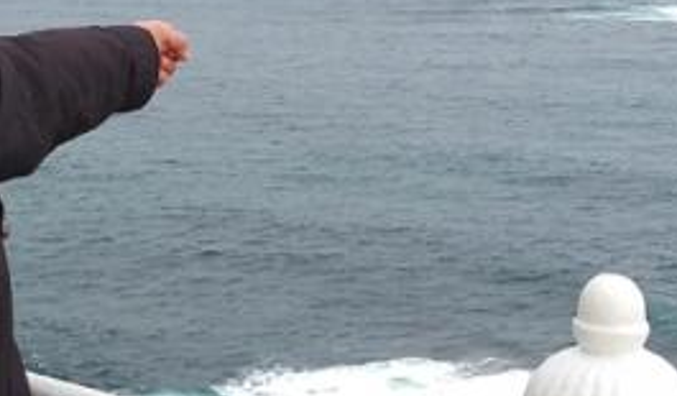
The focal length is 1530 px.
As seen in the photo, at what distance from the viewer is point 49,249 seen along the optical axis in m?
39.6

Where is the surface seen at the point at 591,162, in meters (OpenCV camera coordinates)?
(8.24, -1.14, 51.50)

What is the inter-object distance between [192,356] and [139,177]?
19586 mm

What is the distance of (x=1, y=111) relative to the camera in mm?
3048

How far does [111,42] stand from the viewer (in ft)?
11.7

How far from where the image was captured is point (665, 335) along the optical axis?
107 ft

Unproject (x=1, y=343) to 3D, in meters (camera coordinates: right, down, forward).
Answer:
(-0.57, 0.25, 2.57)

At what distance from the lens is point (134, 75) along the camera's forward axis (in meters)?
3.60

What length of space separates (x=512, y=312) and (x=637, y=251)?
6.29 metres

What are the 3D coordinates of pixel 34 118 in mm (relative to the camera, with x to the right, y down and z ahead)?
(-630, -166, 3162)

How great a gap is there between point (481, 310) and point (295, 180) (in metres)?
15.3

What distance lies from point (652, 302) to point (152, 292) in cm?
1134

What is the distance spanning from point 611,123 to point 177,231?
23.6 meters

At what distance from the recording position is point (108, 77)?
349cm

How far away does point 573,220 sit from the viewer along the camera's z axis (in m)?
43.2

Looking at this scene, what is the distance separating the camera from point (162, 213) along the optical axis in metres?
44.3

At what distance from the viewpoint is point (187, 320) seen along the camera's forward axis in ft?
110

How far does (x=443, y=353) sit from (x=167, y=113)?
32.8 meters
